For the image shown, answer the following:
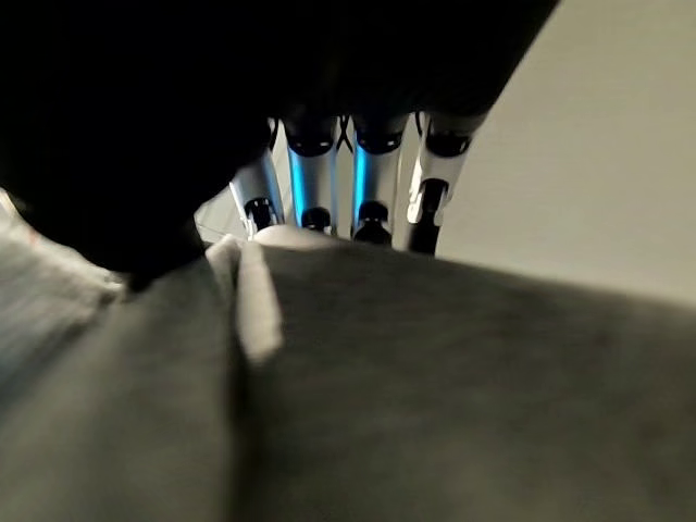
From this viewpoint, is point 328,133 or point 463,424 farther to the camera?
point 328,133

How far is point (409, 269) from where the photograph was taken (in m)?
0.077

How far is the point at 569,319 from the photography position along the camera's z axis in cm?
6.7

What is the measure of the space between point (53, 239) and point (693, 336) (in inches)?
4.86

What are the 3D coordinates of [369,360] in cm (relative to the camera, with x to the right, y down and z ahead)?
(0.7, 1.5, 6.1)

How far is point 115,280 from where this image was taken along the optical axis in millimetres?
73

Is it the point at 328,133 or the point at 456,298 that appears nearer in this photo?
the point at 456,298

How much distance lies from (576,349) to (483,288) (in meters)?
0.019

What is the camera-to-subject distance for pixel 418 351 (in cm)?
6.3

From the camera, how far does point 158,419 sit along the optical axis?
2.01 inches

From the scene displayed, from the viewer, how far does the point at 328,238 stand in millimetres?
86

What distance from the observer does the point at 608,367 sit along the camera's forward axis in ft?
0.197

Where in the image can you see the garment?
(381,380)

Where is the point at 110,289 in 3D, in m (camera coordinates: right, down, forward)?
(-0.045, 0.003, 0.071)

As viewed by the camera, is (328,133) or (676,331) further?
(328,133)

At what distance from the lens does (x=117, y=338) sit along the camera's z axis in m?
0.062

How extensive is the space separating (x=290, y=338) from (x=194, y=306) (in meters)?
0.021
